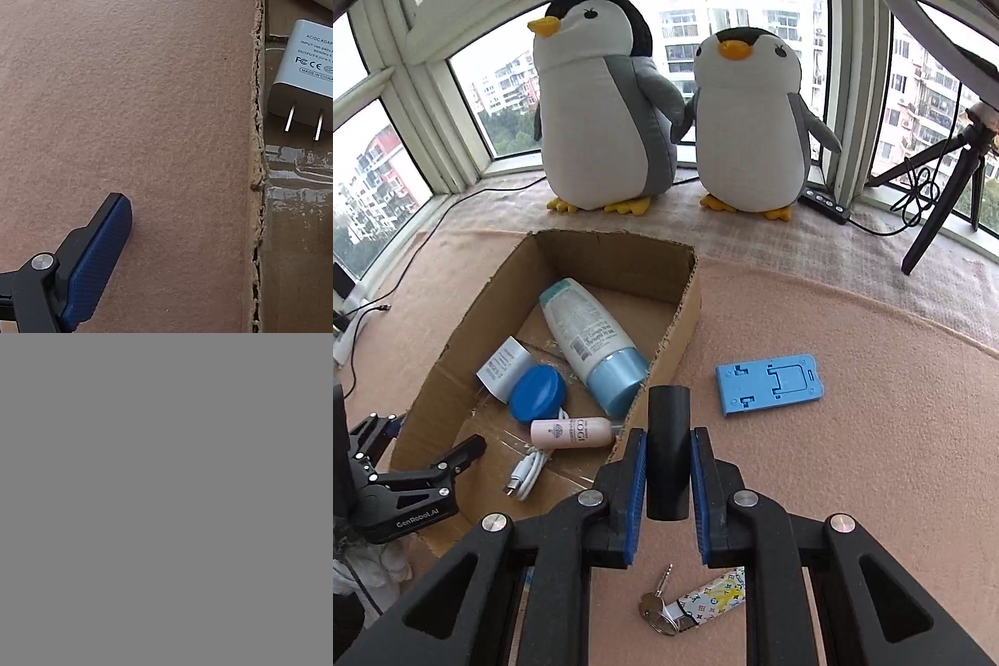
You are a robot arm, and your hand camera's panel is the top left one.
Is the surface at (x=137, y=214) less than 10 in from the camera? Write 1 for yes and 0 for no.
1
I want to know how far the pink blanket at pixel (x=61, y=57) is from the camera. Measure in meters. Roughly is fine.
~0.17 m
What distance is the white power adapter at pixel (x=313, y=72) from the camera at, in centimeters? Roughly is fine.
~12 cm
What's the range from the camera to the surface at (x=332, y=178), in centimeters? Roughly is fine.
~12 cm
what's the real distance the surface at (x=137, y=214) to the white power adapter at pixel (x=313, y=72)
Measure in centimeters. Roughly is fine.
~9 cm
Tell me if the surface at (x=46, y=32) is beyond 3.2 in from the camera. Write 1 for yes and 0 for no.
1
